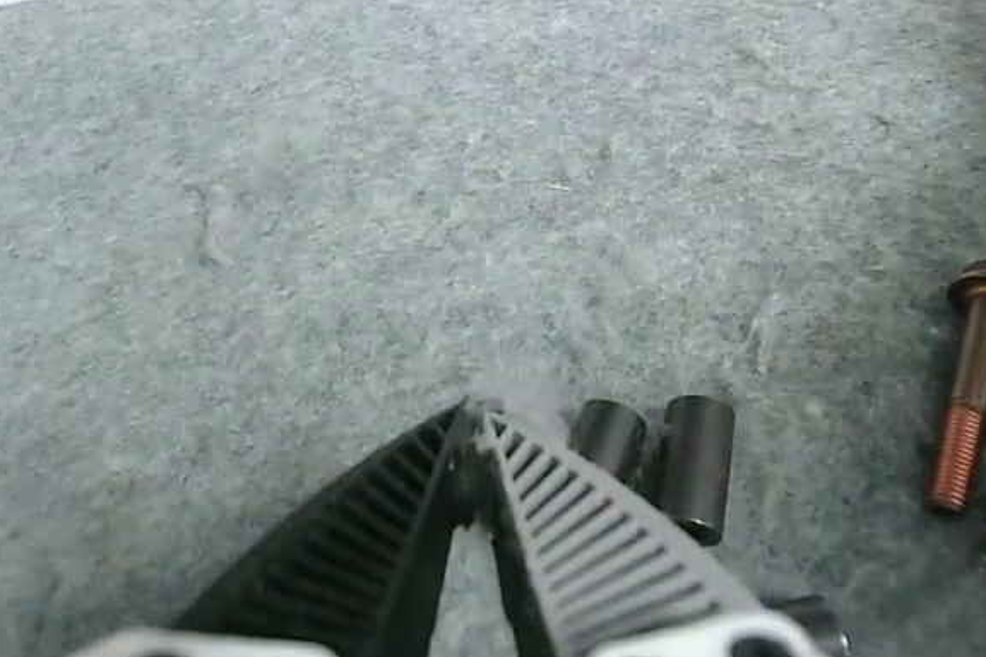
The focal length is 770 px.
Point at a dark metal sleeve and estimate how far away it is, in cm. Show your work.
Pixel: (610, 432)
Edges: (576, 420), (638, 451)
Span in the image = sqrt((638 - 576)**2 + (451 - 420)**2) = 69 px
Actual span ~ 1.7 cm
Depth = focal length * actual span / span in the image = 770 * 1.7 / 69 = 19.0 cm
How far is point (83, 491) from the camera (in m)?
0.22
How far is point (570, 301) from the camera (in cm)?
23.9
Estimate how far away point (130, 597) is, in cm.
19.8
